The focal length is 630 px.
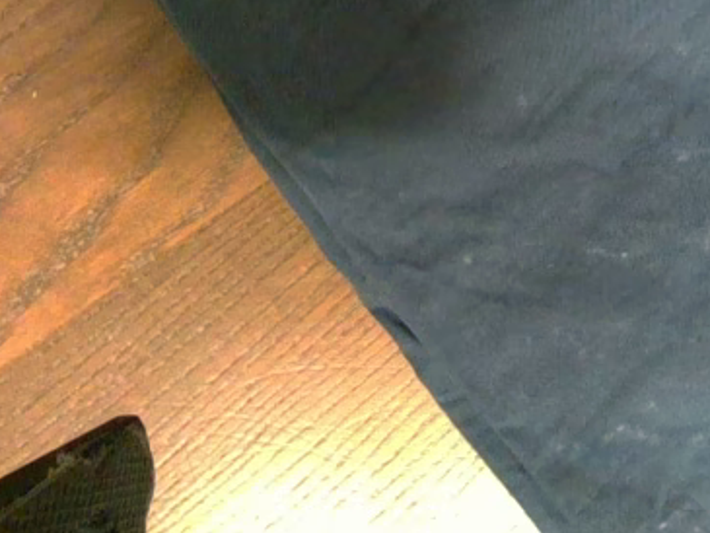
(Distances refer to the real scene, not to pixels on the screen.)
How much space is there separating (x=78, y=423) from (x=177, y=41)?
120mm

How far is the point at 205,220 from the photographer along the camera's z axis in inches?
8.07

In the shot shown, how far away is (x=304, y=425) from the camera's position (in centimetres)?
20.9

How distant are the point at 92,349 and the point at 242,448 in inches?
2.15

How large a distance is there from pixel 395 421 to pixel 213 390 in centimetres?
5.8

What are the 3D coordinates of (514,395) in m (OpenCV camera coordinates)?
(0.053, 0.043, 0.205)

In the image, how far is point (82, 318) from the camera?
207 mm

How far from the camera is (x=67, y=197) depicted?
204mm

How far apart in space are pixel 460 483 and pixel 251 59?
151mm

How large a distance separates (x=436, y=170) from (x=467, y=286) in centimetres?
3.9

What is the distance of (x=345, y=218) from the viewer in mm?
201

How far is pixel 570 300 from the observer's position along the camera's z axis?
201mm

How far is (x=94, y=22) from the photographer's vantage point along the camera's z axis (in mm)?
201

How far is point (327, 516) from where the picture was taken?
0.691 feet

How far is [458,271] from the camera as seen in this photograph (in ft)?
0.66

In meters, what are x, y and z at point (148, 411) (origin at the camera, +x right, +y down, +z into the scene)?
(-0.062, 0.044, 0.209)

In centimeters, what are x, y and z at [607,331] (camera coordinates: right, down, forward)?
(8.4, 2.2, 20.1)

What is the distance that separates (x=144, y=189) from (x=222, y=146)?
27 mm
